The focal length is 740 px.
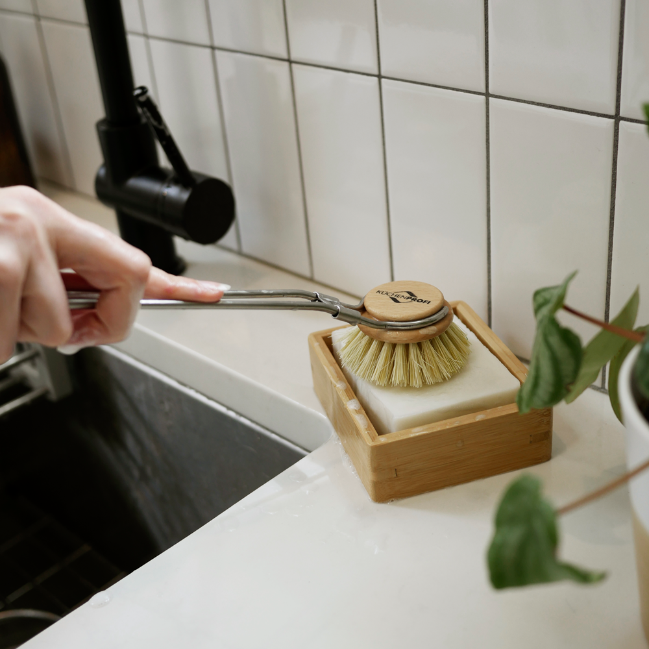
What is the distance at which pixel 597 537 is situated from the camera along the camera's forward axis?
0.48 metres

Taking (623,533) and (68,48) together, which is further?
(68,48)

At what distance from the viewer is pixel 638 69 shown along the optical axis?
1.59ft

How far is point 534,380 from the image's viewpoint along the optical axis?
1.27ft

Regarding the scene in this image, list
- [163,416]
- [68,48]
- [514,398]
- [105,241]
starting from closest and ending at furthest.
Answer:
[105,241] < [514,398] < [163,416] < [68,48]

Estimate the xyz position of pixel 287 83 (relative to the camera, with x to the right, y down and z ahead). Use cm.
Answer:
(-4, -24, 74)

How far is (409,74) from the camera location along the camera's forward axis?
63cm

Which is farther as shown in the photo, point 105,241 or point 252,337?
point 252,337

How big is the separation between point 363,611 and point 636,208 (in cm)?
33

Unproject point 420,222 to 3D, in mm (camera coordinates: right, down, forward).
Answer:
(90, -95, 688)

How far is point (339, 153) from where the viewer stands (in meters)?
0.73

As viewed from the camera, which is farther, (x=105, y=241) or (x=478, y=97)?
(x=478, y=97)

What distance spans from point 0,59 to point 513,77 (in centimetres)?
75

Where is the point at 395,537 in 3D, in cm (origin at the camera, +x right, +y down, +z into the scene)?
(5, 15, 50)

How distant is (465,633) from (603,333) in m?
0.19

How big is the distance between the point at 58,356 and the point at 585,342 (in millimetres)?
637

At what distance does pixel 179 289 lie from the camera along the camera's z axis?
504 millimetres

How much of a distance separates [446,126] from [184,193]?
11.3 inches

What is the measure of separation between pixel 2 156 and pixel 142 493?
1.69ft

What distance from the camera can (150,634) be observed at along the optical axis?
0.46m

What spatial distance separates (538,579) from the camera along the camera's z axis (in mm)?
276

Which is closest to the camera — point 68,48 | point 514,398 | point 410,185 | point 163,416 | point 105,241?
point 105,241

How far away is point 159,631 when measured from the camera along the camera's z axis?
0.46 metres
